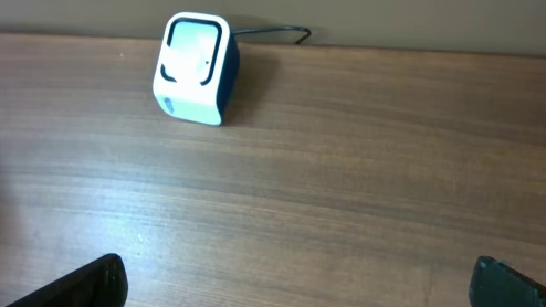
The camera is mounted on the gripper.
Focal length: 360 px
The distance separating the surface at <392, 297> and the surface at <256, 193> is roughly 195 mm.
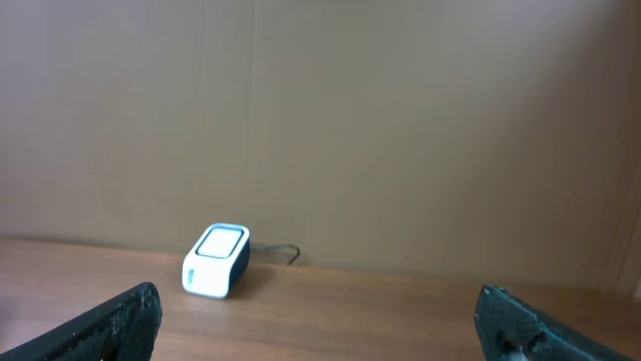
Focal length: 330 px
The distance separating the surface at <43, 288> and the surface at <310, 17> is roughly 672 mm.
